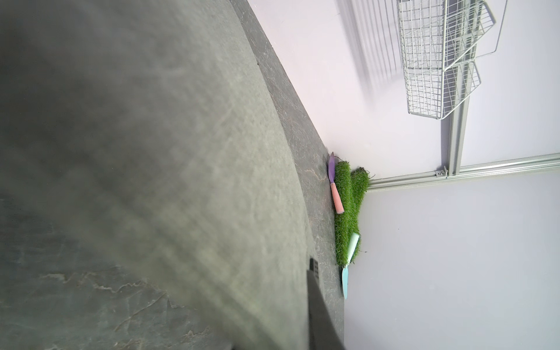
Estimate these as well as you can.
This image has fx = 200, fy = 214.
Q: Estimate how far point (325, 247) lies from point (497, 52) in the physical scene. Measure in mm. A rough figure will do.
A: 589
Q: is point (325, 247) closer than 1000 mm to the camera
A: Yes
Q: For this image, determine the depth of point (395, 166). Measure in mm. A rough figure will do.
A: 780
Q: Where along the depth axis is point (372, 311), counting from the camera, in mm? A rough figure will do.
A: 662
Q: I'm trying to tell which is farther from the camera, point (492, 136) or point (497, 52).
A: point (492, 136)
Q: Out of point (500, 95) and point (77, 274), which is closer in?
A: point (77, 274)
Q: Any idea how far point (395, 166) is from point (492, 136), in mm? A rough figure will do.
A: 278
